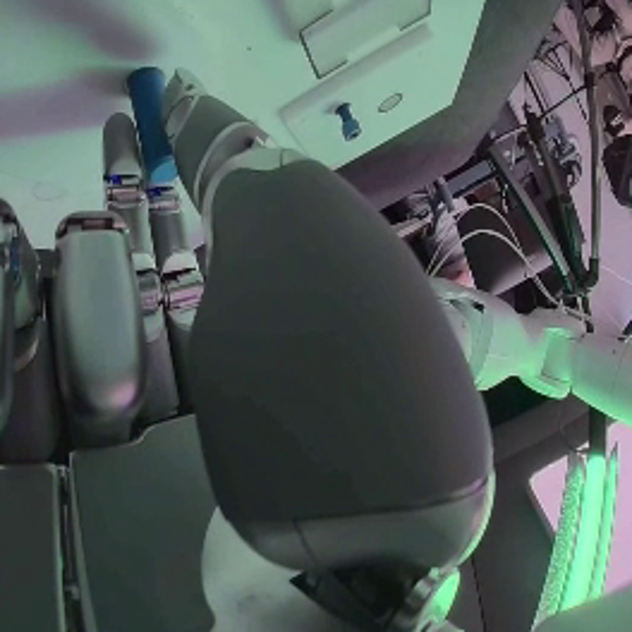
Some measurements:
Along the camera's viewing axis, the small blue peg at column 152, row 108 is 10 centimeters out.
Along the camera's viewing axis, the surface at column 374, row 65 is 18 centimeters out.
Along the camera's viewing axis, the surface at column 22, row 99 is 8 centimeters out.
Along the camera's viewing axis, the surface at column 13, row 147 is 10 centimeters out.
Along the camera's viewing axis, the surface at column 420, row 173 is 57 centimeters out.
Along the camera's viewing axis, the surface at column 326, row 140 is 25 centimeters out.
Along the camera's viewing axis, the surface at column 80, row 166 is 15 centimeters out.
